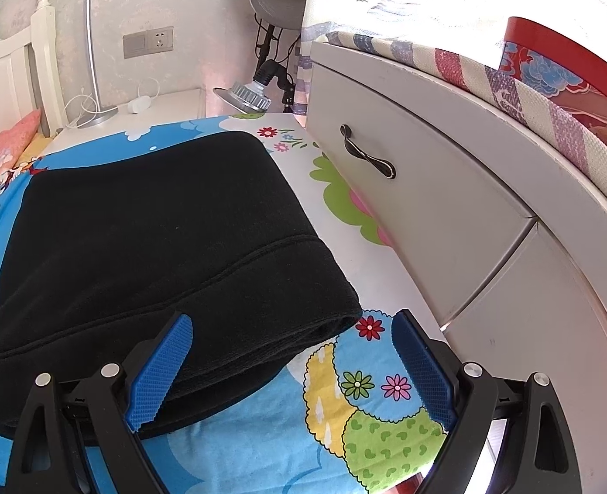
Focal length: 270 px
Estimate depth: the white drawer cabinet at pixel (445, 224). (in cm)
Around 20.7 cm.
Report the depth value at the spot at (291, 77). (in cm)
Around 60.5 cm.
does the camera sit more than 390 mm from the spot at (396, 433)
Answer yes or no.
No.
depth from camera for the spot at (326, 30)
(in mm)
Around 374 mm.
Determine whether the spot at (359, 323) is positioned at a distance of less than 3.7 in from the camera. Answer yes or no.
No.
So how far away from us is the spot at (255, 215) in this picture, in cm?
Around 18.1 cm.
